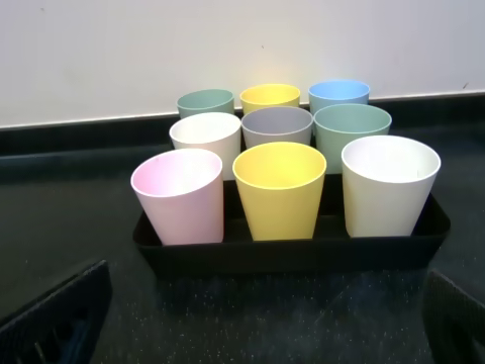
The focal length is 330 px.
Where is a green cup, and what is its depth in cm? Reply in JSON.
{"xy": [347, 121], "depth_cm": 35.8}
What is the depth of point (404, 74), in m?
0.451
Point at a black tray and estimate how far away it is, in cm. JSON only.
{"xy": [332, 253], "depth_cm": 27.0}
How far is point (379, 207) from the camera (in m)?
0.255
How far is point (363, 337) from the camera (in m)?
0.232
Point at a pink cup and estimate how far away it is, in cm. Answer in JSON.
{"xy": [176, 181], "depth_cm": 29.3}
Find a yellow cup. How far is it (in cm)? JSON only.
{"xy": [279, 168], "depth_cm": 30.4}
